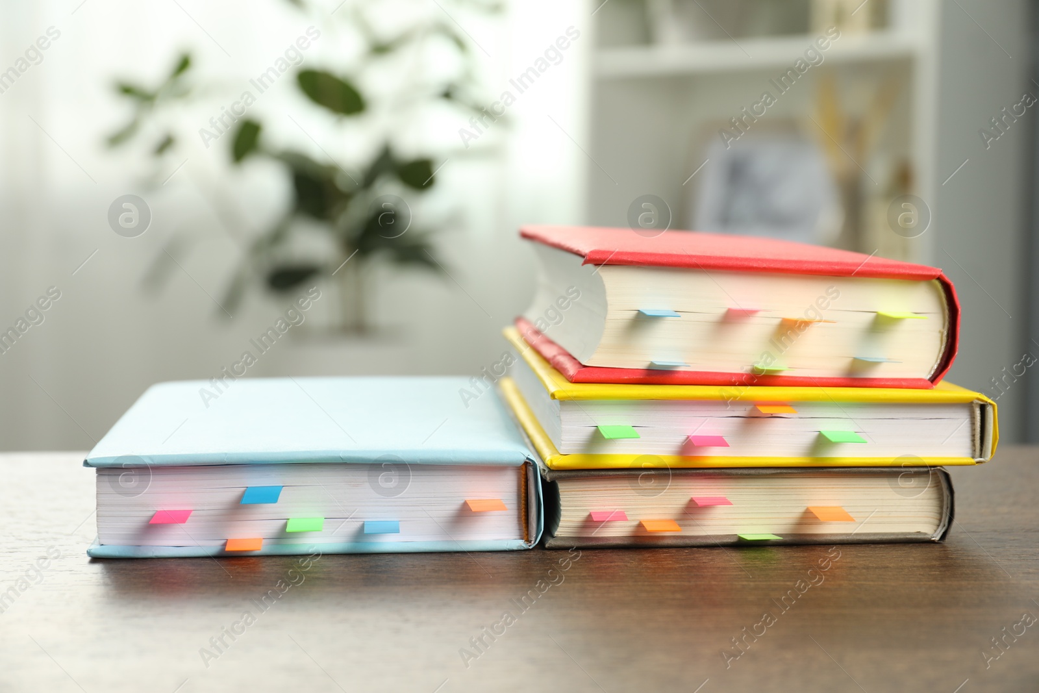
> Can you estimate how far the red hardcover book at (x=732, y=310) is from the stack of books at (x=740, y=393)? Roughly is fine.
0.03 metres
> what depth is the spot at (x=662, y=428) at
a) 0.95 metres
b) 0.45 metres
b
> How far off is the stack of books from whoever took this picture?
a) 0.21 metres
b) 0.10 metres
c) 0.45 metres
c
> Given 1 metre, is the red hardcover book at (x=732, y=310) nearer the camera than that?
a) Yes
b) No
a
